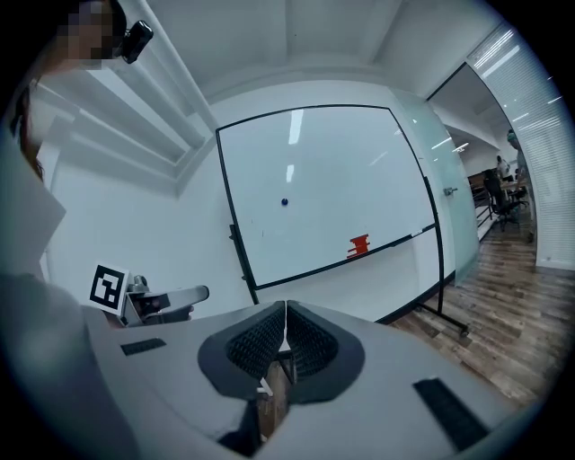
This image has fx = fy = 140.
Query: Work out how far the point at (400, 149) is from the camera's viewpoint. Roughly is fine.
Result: 63 cm.
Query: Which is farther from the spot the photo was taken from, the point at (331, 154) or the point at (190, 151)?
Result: The point at (190, 151).
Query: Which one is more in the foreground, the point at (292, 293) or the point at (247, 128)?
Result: The point at (247, 128).
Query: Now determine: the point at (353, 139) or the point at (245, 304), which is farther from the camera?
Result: The point at (245, 304).
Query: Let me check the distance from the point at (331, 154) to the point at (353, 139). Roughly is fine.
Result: 18 cm.
